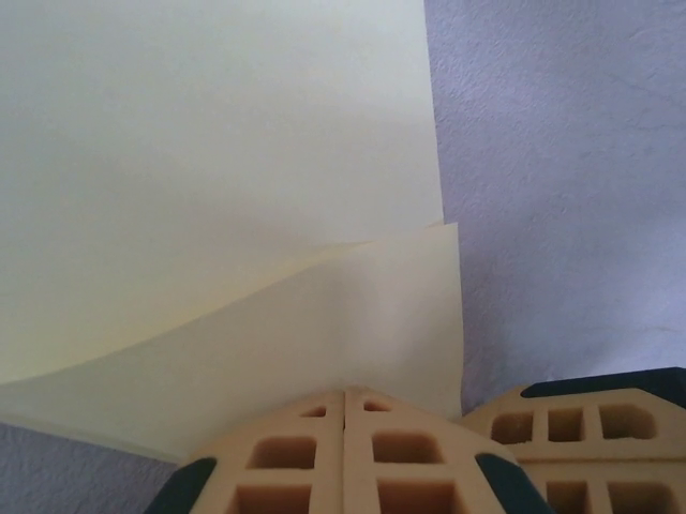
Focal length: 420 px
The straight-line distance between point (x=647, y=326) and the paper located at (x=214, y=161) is 0.181 m.
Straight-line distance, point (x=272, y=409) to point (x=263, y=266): 0.030 m.
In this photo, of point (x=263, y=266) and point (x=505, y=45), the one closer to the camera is point (x=263, y=266).
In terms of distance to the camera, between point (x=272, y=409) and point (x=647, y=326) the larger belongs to point (x=647, y=326).
